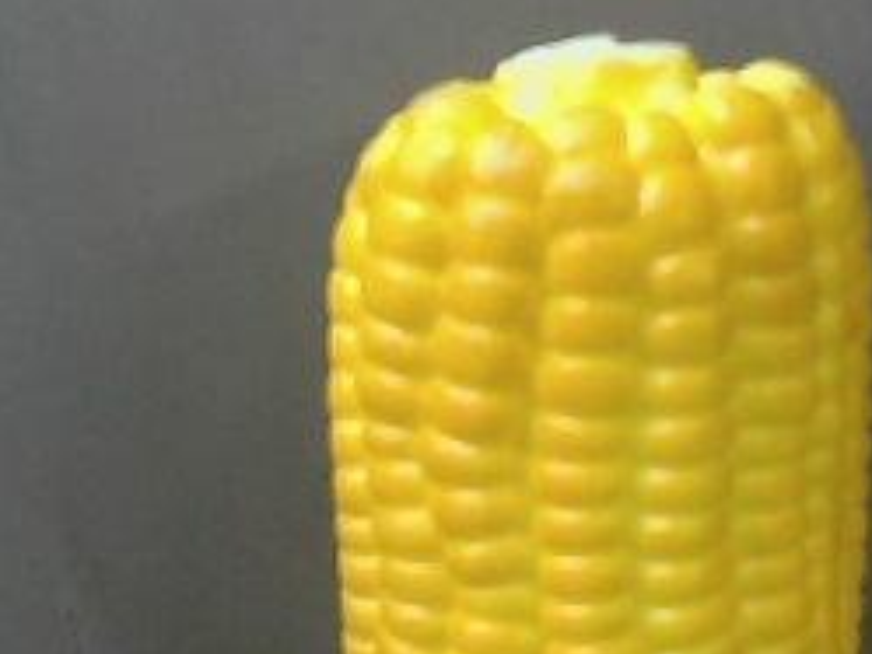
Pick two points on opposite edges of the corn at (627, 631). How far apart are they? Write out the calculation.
Real size ≈ 4.7 cm
Opposite edges: (341, 631), (859, 631)
Apparent size = 859 − 341 = 518 px
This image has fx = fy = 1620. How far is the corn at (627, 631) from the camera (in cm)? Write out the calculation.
Distance = focal length × real size ÷ apparent size = 1620 × 4.7 ÷ 518 = 14.7 cm
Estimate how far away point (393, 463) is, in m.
0.139
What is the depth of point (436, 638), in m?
0.140
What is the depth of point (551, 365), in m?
0.130
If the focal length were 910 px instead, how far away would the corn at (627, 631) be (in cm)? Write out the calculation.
Distance = focal length × real size ÷ apparent size = 910 × 4.7 ÷ 518 = 8.3 cm
